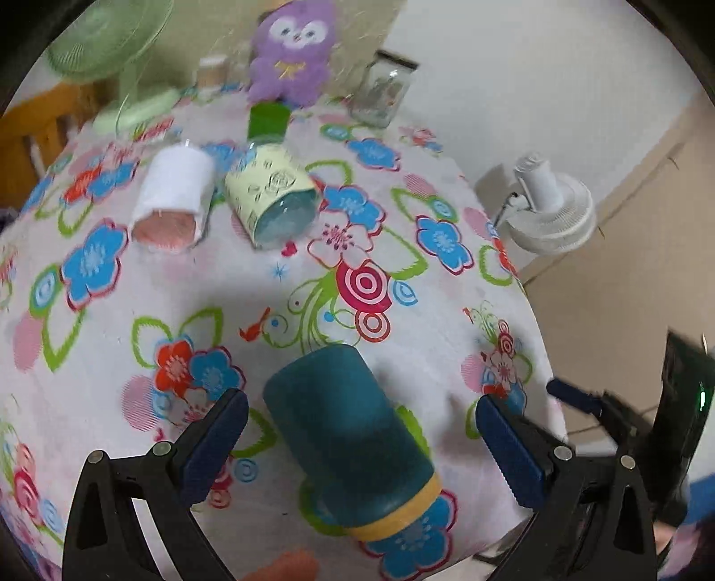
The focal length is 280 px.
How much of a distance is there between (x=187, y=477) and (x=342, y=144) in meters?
0.402

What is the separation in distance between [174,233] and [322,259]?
0.430 ft

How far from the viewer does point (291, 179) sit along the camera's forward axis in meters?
0.178

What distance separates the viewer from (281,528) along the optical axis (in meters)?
0.132

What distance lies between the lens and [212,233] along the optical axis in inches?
8.25

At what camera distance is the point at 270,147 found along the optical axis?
0.183m

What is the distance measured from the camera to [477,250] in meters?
0.325

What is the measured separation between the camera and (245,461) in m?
0.147

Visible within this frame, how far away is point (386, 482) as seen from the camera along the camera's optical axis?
119mm

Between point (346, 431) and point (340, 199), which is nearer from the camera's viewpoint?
point (346, 431)

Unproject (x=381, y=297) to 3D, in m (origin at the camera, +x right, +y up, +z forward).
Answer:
(0.019, 0.012, 0.238)

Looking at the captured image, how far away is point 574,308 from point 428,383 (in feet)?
3.768

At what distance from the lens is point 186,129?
262 mm

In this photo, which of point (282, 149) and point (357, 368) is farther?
point (282, 149)

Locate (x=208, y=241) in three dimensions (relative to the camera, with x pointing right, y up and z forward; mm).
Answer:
(-130, 60, 206)

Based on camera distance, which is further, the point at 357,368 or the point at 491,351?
the point at 491,351

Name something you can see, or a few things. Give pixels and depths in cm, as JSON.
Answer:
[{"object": "yellow-patterned cup", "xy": [273, 197], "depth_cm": 17.3}, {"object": "teal cup", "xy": [353, 443], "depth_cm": 12.6}, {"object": "white cup", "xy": [174, 201], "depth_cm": 14.9}]

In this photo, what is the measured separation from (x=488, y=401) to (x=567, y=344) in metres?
1.248
